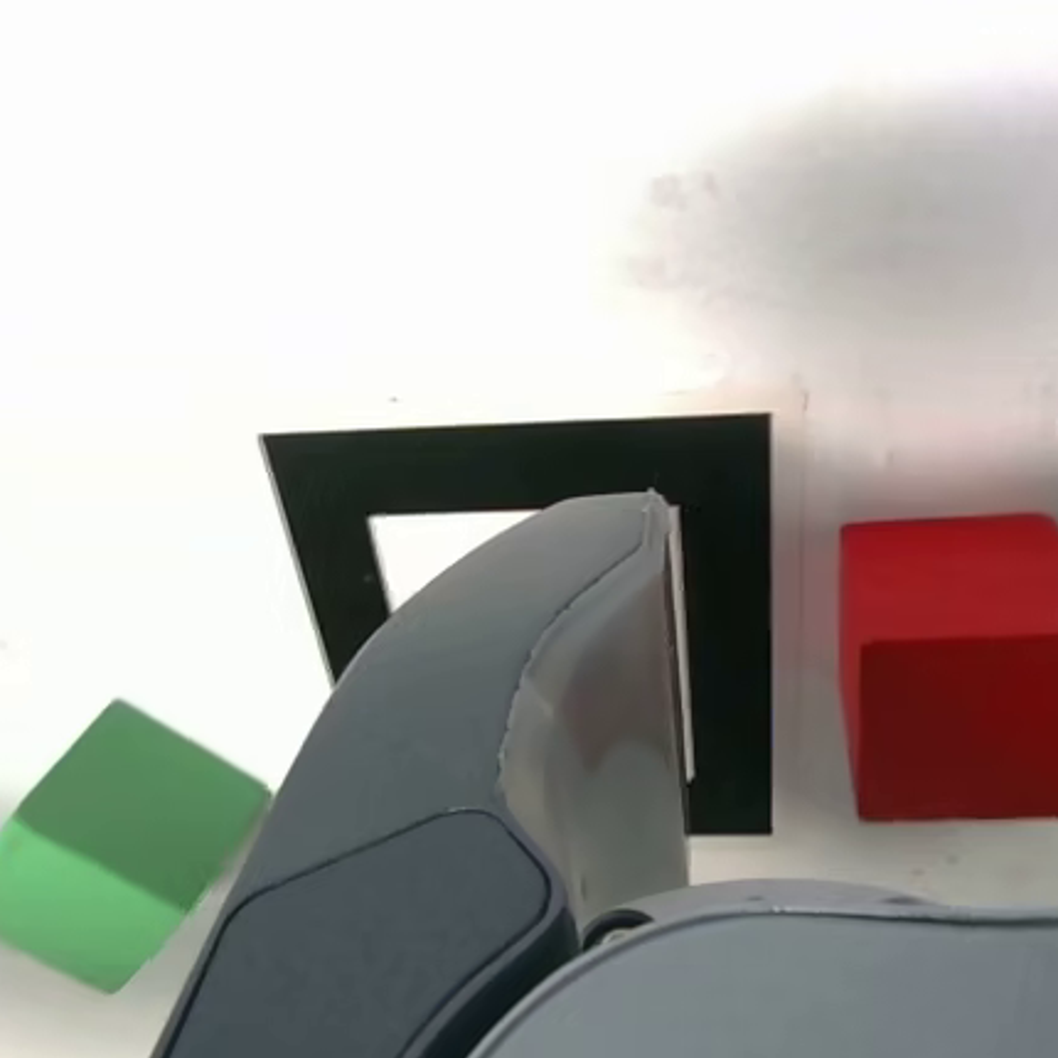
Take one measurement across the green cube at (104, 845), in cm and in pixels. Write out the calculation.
True size ≈ 3.9 cm
Edge pixels: (31, 793), (191, 908)
Size in pixels = √((191 − 31)² + (908 − 793)²) = 197 px
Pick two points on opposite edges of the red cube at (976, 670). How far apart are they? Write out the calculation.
True size ≈ 5.4 cm
Edge pixels: (976, 517), (976, 818)
Size in pixels = 818 − 517 = 301 px
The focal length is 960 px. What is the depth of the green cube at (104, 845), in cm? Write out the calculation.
Distance = focal length × true size / size in pixels = 960 × 3.9 / 197 = 19.0 cm
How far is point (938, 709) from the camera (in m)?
0.156
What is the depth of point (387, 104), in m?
0.152
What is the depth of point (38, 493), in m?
0.193
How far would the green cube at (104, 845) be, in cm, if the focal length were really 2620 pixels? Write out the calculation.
Distance = focal length × true size / size in pixels = 2620 × 3.9 / 197 = 51.9 cm
